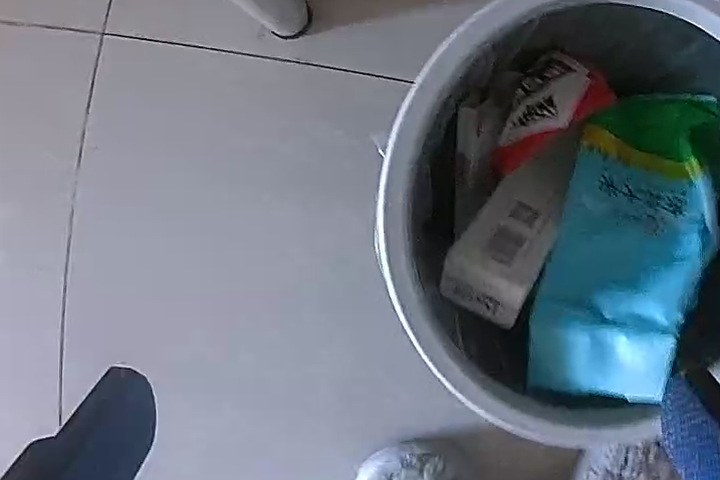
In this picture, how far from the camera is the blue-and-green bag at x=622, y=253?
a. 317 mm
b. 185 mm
a
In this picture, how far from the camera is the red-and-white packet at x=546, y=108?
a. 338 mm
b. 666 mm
a
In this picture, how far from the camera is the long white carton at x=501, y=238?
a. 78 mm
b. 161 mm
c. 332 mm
c
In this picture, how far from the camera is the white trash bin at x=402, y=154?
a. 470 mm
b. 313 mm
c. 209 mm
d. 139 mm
b
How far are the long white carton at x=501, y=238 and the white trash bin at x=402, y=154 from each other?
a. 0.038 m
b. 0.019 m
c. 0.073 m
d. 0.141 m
c
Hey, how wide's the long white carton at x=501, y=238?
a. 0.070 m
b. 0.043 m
b
